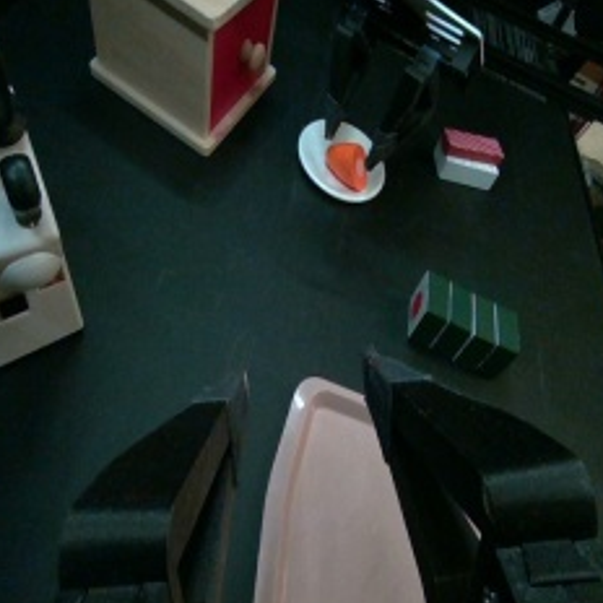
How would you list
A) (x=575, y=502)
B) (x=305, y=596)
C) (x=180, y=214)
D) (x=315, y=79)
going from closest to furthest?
(x=575, y=502)
(x=305, y=596)
(x=180, y=214)
(x=315, y=79)

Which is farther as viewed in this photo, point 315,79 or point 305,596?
point 315,79

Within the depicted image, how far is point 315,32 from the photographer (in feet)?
1.777

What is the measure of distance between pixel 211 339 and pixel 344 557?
155mm

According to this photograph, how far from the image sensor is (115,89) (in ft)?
1.328

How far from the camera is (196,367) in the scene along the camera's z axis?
30.7cm

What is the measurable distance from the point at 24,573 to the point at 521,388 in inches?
15.70

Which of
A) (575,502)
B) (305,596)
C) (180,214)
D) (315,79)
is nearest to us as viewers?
(575,502)

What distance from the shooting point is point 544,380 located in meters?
0.390

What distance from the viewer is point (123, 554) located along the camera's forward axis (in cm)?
6.8

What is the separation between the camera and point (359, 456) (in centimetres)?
31.0

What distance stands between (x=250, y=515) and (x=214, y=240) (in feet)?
0.587

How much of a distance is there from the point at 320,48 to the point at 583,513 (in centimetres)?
53.4

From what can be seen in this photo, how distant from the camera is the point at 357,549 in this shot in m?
0.280

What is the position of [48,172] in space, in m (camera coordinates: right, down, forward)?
(-0.218, -0.083, 0.349)

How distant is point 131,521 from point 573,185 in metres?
0.637

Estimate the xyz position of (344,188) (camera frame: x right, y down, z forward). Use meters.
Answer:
(0.044, -0.087, 0.423)

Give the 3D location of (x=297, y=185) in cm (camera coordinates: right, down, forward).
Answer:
(-0.4, -8.7, 41.4)

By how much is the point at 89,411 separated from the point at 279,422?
13.2 centimetres

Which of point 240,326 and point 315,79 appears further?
point 315,79

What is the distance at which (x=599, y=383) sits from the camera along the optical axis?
1.334ft

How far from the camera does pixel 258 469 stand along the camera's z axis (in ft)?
0.941

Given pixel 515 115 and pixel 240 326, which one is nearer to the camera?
pixel 240 326
